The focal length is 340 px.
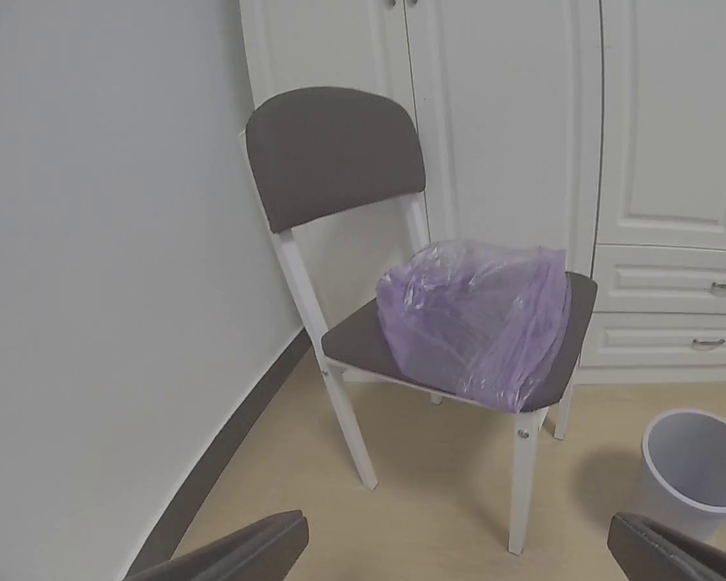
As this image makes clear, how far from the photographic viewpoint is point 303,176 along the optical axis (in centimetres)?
50.1

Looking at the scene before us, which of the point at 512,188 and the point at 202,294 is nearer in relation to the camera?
the point at 512,188

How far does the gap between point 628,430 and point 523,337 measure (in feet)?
2.08

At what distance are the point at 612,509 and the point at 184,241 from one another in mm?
1211

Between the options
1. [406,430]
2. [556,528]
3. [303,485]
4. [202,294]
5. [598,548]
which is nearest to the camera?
[598,548]

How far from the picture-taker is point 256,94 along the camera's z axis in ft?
2.67

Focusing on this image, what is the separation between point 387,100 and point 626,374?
0.95 m

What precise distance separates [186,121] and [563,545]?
1354 mm

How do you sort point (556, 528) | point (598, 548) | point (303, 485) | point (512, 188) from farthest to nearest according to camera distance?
point (303, 485) > point (512, 188) > point (556, 528) > point (598, 548)

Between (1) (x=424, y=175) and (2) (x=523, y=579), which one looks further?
(1) (x=424, y=175)

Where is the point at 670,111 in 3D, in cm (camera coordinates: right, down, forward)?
(60.7, -42.3, 49.3)

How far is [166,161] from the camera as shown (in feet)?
2.73

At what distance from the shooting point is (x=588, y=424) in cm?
69.3

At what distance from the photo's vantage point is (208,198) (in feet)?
3.19

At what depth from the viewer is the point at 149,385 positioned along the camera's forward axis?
0.74 m

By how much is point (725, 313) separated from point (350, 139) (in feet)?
3.32

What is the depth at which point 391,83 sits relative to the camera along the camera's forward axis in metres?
0.70

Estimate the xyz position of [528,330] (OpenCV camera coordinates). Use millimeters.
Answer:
(192, 44, 360)

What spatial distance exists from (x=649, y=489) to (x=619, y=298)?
0.51 metres

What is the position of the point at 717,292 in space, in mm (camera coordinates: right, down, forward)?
(889, -41, 563)

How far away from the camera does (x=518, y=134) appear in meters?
0.65

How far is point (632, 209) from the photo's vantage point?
23.83 inches
